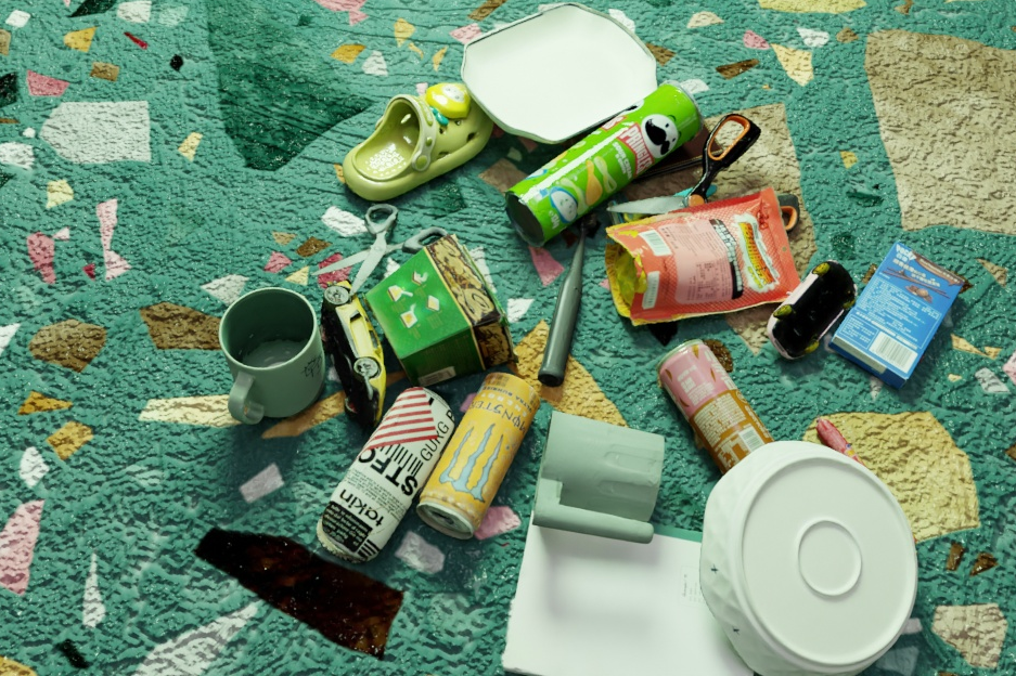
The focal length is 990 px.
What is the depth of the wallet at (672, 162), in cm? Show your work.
Opposite edges: (638, 182), (711, 125)
Real size across the line of sight: about 10.8 cm
Apparent size = sqrt((711 - 638)^2 + (182 - 125)^2) = 93 px
Depth = focal length * real size / apparent size = 990 * 10.8 / 93 = 115.0 cm
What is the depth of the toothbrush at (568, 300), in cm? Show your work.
Opposite edges: (589, 213), (550, 386)
Real size across the line of sight: about 18.2 cm
Apparent size = sqrt((589 - 550)^2 + (386 - 213)^2) = 177 px
Depth = focal length * real size / apparent size = 990 * 18.2 / 177 = 101.8 cm
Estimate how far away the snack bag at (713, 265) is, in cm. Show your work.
Opposite edges: (609, 284), (788, 242)
Real size across the line of sight: about 19.2 cm
Apparent size = sqrt((788 - 609)^2 + (284 - 242)^2) = 184 px
Depth = focal length * real size / apparent size = 990 * 19.2 / 184 = 103.3 cm
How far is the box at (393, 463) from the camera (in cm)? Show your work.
Opposite edges: (439, 394), (335, 555)
Real size across the line of sight: about 17.0 cm
Apparent size = sqrt((439 - 335)^2 + (555 - 394)^2) = 192 px
Depth = focal length * real size / apparent size = 990 * 17.0 / 192 = 87.7 cm
